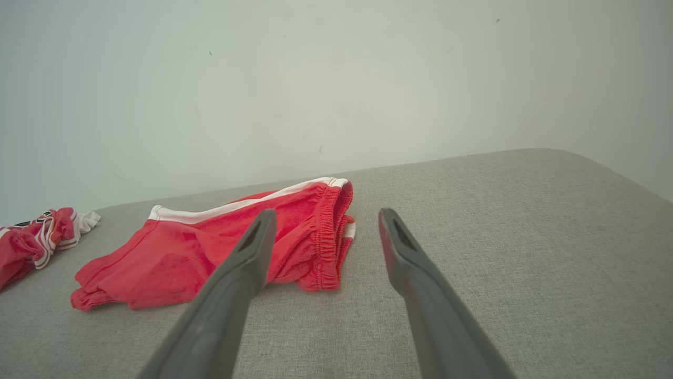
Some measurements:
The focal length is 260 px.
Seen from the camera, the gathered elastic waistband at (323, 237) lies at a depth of twenty centimetres.
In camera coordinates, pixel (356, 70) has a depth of fifty-one centimetres.
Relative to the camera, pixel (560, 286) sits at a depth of nineteen centimetres.
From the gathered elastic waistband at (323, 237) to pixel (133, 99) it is sixty-four centimetres.
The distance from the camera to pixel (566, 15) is forty-three centimetres.
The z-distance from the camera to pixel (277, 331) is twenty centimetres.
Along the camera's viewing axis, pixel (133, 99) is fifty-seven centimetres out.
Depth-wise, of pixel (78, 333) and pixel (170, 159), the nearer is pixel (78, 333).
